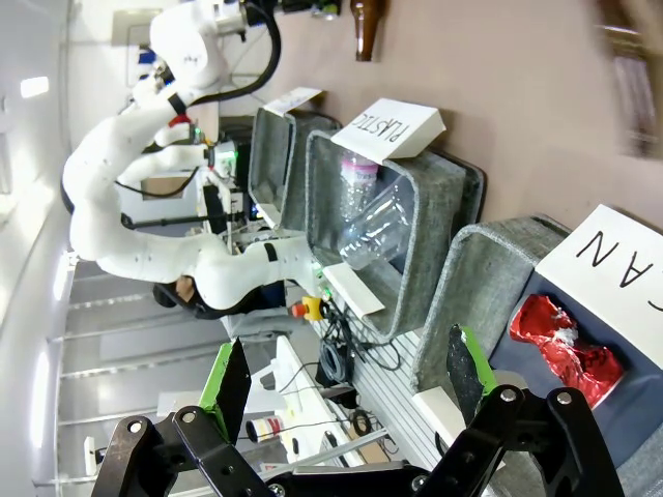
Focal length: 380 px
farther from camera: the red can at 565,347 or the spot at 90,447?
spot at 90,447
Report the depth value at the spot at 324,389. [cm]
108.9
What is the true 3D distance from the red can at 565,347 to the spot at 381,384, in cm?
65.2
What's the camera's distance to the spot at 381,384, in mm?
858
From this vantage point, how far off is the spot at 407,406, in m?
0.759
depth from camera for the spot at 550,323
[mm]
267
